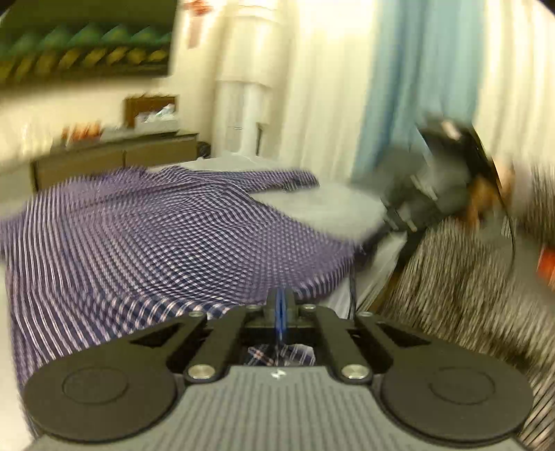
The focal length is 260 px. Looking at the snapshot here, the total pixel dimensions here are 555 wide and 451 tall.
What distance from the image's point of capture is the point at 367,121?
1.59 m

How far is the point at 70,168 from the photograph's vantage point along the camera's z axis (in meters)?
1.02

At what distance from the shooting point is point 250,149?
1959 millimetres

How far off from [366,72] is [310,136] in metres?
0.68

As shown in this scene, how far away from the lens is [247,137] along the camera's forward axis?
74.60 inches

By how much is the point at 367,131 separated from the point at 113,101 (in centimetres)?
178.8

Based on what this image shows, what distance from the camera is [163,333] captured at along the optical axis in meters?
0.08

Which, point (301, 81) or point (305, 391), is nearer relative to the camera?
point (305, 391)

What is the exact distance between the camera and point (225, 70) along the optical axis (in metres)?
1.66

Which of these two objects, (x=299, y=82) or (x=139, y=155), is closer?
(x=139, y=155)

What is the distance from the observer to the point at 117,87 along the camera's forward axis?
1.30m

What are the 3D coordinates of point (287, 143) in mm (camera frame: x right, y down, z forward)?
(46, -756, 2030)

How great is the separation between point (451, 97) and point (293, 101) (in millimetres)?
1177

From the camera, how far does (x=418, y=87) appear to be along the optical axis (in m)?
1.23

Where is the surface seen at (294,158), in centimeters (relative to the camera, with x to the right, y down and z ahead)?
(10.9, -63.7, 206.5)

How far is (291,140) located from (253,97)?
0.47 m

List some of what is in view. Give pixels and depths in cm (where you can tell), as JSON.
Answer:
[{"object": "blue curtain", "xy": [416, 80], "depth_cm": 123.1}, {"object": "shirt", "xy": [146, 229]}, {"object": "low brown cabinet", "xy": [114, 160], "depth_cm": 121.4}]

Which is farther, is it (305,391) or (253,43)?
(253,43)
